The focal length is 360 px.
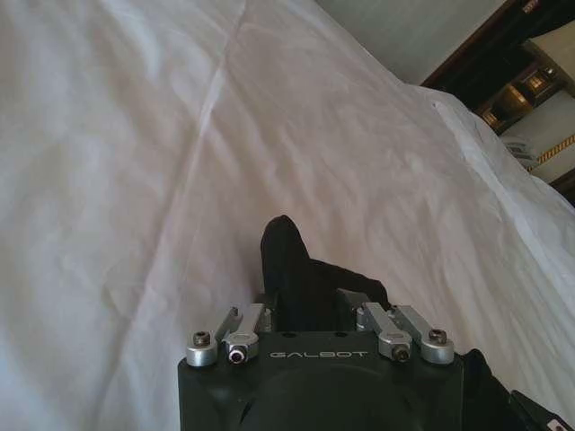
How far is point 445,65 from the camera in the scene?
3.03m

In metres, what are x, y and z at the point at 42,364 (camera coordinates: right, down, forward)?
(-0.108, 0.063, 0.154)

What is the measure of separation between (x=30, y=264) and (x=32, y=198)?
0.04 meters

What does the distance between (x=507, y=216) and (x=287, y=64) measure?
68.4 centimetres

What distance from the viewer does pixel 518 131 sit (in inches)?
84.79

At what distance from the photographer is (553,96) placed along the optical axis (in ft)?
6.76

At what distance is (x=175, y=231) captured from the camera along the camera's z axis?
23.1cm

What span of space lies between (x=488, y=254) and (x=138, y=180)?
1.944ft

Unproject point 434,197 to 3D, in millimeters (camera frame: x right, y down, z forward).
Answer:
(248, -38, 601)

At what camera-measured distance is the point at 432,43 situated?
9.797ft

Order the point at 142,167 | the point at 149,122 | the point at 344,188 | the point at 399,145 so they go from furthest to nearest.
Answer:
the point at 399,145, the point at 344,188, the point at 149,122, the point at 142,167

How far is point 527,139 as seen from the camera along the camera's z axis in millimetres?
2054

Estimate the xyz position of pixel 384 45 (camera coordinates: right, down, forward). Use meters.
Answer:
(0.817, -1.488, 2.989)

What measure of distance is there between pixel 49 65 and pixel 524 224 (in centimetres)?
98.3

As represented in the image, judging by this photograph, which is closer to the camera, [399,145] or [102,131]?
[102,131]

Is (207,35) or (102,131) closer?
(102,131)

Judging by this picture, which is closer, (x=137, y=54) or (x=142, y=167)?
(x=142, y=167)

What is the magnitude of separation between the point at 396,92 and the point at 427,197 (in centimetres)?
55.6

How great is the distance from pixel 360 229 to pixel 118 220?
0.883 ft

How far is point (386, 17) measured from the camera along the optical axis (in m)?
2.84

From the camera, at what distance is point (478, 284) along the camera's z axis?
51.3 centimetres

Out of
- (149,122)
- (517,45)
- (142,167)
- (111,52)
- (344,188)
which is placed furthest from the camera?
(517,45)

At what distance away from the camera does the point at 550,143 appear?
1957 mm
